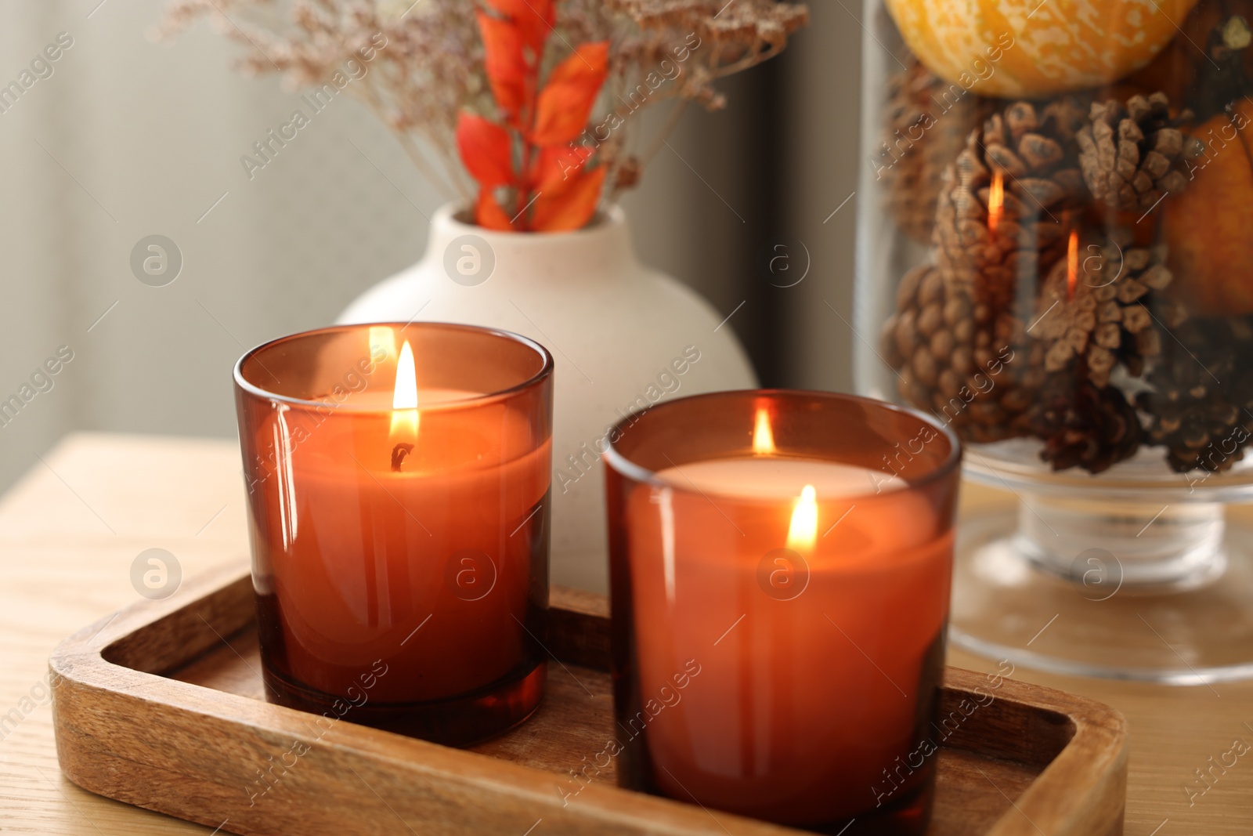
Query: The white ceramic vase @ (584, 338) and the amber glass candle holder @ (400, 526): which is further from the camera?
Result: The white ceramic vase, it's more distant.
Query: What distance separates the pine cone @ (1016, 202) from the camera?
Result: Maybe 57.8 centimetres.
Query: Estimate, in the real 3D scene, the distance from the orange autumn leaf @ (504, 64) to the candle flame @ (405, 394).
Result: ~12.6 centimetres
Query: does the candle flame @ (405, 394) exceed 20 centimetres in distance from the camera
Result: Yep.
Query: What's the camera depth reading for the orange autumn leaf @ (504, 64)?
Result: I'd estimate 61.7 centimetres.
